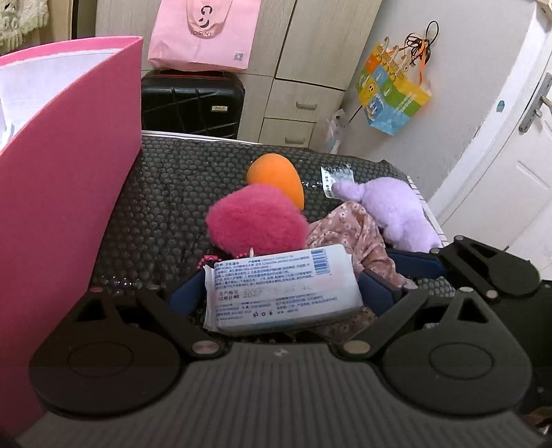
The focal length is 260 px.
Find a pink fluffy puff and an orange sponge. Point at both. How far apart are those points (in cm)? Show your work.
Pink fluffy puff: at (257, 222), depth ≈ 15.7 cm
Orange sponge: at (276, 183), depth ≈ 19.0 cm
Difference across the image ≈ 3.0 cm
Depth difference = 19.0 − 15.7 = 3.3 cm
Distance = √(difference across the image² + depth difference²) = √(3.0² + 3.3²) = 4.5 cm
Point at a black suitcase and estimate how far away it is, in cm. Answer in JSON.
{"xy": [190, 103], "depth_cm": 68.0}
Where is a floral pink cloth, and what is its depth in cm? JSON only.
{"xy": [348, 231], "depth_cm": 17.9}
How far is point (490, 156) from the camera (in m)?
0.54
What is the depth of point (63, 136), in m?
0.08
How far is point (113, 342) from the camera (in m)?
0.05
